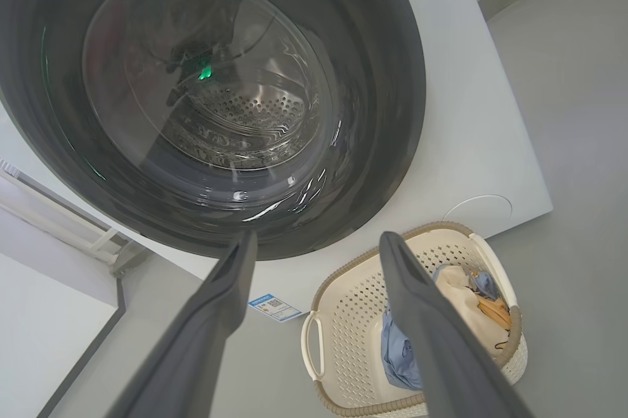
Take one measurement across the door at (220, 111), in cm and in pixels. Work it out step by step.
Actual span ≈ 45.7 cm
Endpoints: (6, 111), (424, 111)
Apparent span = 424 − 6 = 418 px
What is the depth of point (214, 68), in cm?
36.3
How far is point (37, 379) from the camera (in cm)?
121.8
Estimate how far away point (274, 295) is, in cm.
61.8
